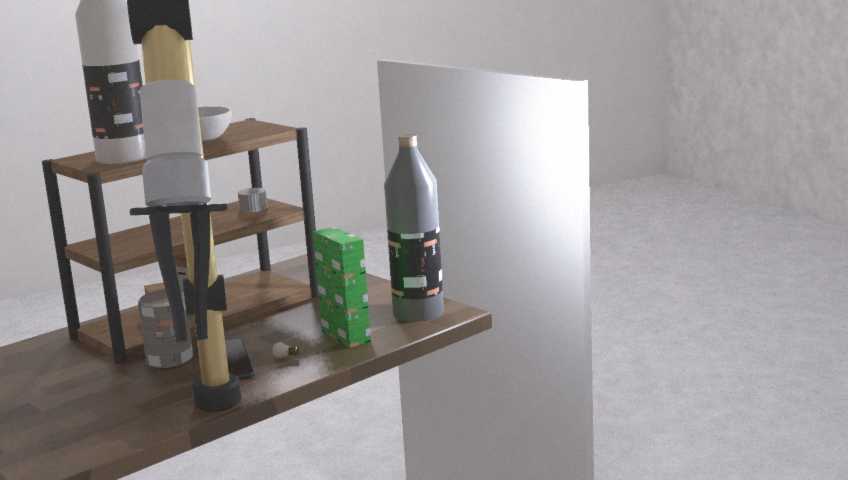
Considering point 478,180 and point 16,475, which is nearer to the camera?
point 16,475

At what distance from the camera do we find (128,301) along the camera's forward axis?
451.0 cm

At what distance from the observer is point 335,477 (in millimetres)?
3056

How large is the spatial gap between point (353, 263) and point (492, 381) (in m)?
0.654

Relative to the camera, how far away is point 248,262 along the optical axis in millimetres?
4903

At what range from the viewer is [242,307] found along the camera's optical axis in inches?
79.14

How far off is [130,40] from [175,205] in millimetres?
794

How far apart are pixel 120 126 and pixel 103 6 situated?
18.5 centimetres

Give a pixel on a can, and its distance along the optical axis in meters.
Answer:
(162, 332), 1.787 meters

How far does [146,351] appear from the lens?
181.1 cm

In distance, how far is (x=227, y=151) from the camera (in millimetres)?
1915

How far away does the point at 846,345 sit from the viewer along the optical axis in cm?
369.5

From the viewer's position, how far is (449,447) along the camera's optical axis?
8.294 feet

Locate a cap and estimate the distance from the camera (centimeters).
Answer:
[252, 199], 204.9 centimeters

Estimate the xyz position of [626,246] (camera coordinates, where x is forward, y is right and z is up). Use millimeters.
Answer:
(4812, 846, -27)

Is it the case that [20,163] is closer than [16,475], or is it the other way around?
[16,475]

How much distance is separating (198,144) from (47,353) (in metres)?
0.953

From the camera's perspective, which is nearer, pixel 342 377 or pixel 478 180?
pixel 342 377

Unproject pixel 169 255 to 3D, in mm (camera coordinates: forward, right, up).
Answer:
(1068, -236, -14)
